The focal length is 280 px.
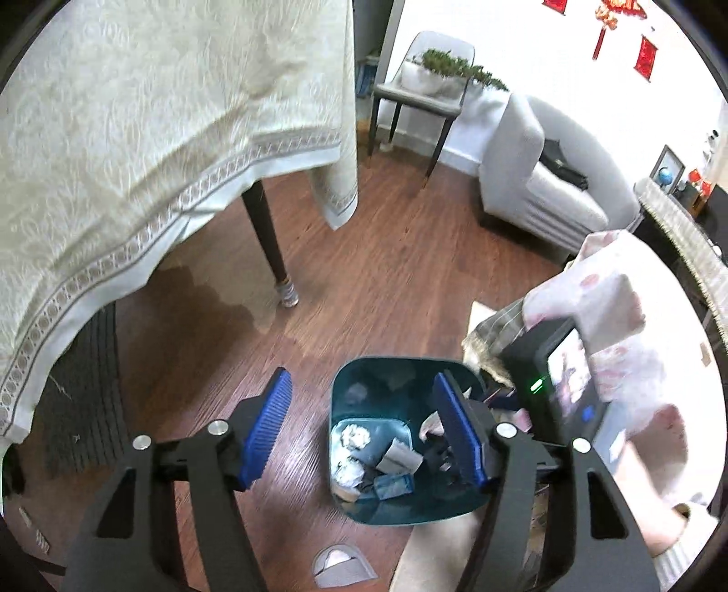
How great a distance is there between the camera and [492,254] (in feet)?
3.426

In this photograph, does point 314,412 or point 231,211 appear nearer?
point 314,412

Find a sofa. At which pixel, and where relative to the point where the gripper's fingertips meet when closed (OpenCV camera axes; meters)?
(533, 182), offset (0.664, -0.498, 0.735)

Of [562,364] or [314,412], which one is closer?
[562,364]

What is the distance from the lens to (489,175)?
1049 millimetres

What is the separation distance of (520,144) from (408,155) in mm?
851

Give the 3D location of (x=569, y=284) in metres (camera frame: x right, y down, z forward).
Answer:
(0.288, -0.024, 0.310)

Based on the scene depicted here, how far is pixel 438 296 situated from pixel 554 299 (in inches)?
20.54

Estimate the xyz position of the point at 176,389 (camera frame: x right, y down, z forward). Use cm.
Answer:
(-43.6, 20.5, 52.8)

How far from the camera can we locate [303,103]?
267 mm

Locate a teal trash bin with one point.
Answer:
(405, 512)

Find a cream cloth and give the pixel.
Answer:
[137, 137]

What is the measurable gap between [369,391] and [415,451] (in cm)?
20.5

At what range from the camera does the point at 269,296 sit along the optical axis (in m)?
0.738

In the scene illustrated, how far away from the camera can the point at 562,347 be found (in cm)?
14.7

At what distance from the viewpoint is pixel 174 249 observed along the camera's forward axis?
2.541ft

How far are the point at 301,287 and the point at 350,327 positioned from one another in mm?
182

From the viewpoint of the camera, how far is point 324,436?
1.790ft

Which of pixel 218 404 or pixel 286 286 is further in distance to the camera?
pixel 286 286

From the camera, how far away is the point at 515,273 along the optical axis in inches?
39.22
